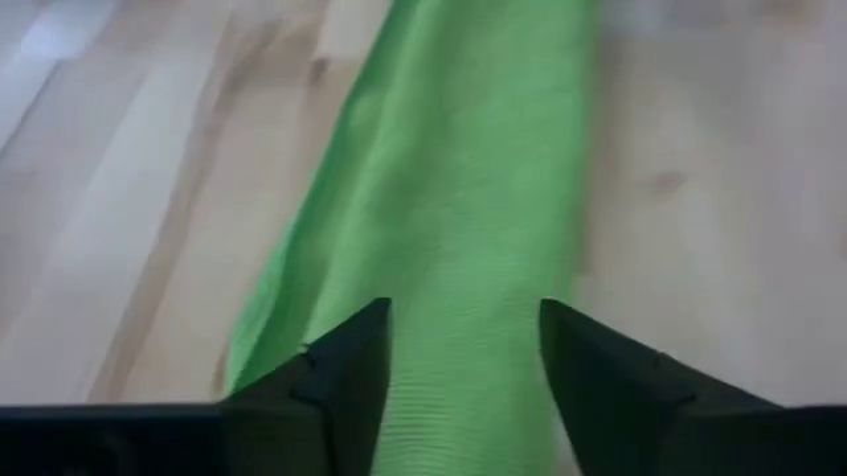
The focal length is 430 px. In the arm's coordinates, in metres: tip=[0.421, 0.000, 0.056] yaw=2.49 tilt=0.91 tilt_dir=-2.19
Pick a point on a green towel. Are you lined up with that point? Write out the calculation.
Green towel: pixel (437, 225)
Going straight down, the gripper lands at: (464, 354)
Gap right in the image ≈ -0.009 m
Gap up in the image ≈ 0.048 m
Image right, in the arm's axes = (cos(yaw), sin(yaw)) = (cos(2.49), sin(2.49)) = (-0.795, 0.606)
Image up, in the arm's axes = (-sin(yaw), cos(yaw)) = (-0.606, -0.795)
Move = gap right * image right + gap up * image up = -0.009 * (-0.795, 0.606) + 0.048 * (-0.606, -0.795) = (-0.022, -0.044) m
Target = tip + move = (0.421, 0.000) + (-0.022, -0.044) = (0.399, -0.044) m
Distance to move = sqrt((-0.022)^2 + (-0.044)^2) = 0.049 m
Lined up (within 0.02 m)? 0.049 >= 0.02, so no
